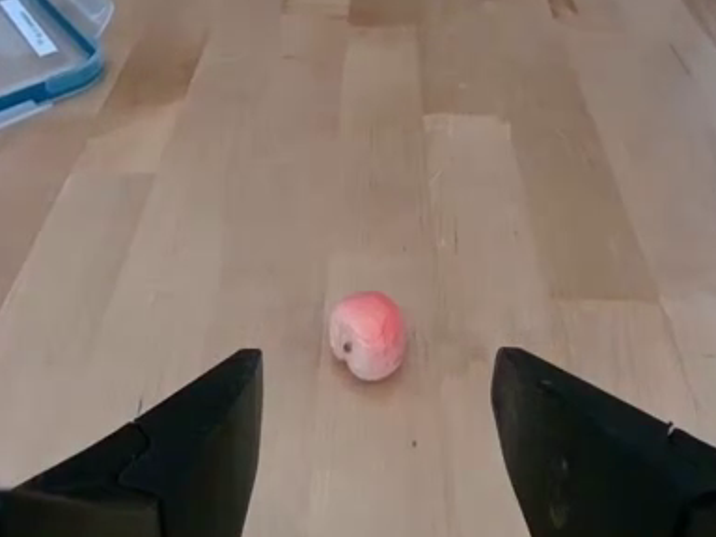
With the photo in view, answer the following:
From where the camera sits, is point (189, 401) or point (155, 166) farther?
point (155, 166)

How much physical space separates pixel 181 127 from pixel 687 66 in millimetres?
309

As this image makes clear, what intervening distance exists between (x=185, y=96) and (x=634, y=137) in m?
0.26

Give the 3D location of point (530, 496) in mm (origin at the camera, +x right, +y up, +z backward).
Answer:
(25, -34, -90)

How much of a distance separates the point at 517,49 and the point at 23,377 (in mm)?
340

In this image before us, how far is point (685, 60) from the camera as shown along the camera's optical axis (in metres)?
0.39

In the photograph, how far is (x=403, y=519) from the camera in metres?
0.20

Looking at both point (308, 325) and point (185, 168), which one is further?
point (185, 168)

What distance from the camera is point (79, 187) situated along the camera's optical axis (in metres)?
0.30

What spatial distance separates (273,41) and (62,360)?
0.843 feet

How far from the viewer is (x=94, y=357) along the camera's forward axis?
0.767 ft

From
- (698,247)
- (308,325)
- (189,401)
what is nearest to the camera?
(189,401)

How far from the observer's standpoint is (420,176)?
311mm

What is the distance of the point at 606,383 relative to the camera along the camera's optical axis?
23.5cm

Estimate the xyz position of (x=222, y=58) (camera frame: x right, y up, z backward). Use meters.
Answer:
(-0.087, 0.134, -0.383)

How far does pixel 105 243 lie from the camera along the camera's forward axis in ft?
0.90

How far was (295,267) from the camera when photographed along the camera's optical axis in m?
0.27

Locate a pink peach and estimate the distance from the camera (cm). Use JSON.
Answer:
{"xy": [366, 338], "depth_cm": 22.0}
